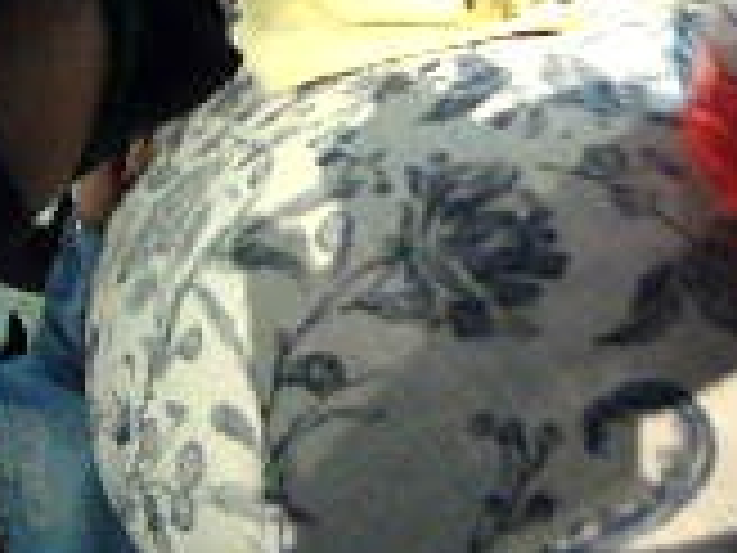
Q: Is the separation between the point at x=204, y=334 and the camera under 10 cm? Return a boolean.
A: false
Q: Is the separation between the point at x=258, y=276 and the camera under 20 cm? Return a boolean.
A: true
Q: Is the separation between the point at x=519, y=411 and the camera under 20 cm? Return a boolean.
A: true
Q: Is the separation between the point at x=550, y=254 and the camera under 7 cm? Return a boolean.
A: false
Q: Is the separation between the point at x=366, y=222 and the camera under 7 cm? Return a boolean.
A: false
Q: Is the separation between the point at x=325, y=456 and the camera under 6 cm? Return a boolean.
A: false
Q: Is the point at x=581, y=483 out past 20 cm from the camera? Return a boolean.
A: false
